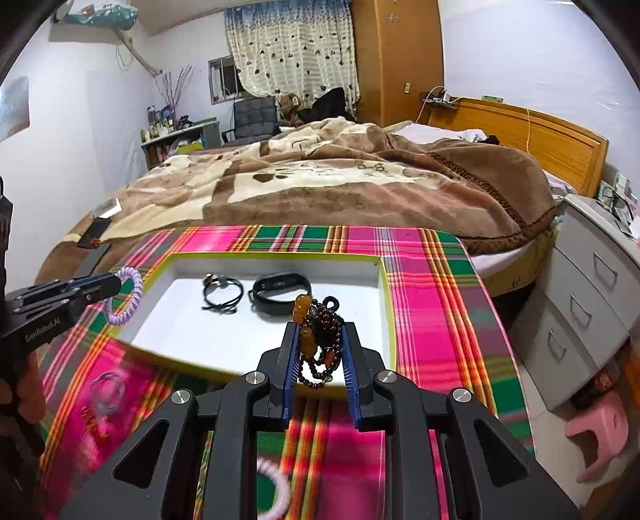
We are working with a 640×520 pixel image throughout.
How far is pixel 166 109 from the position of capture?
1.864m

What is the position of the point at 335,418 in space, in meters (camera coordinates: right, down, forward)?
(0.013, 0.114, 0.162)

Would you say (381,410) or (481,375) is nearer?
(381,410)

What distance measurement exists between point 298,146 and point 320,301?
1.105 m

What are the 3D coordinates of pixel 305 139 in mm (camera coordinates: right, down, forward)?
(-69, -677, 1168)

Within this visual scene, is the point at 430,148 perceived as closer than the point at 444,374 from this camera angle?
No

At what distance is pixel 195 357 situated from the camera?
0.207 meters

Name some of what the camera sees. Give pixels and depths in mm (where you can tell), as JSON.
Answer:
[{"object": "thin black cord bracelet", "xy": [222, 294]}, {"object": "white coil hair tie", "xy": [280, 493]}, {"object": "white floor", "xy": [363, 321], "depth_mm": 235}, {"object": "black rubbery wristband", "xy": [282, 293], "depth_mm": 271}]

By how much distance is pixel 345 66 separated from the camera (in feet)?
6.074

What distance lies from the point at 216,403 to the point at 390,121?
2024 millimetres

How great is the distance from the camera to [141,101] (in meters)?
1.565

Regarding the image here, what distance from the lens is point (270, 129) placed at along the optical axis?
2.058 metres

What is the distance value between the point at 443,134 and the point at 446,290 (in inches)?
52.19

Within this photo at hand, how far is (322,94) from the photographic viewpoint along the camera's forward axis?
6.850 ft

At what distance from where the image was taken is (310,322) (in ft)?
0.374

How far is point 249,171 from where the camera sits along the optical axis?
0.873 meters

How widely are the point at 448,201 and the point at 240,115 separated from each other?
2.301 metres

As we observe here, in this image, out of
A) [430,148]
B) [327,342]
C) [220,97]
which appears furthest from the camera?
[220,97]
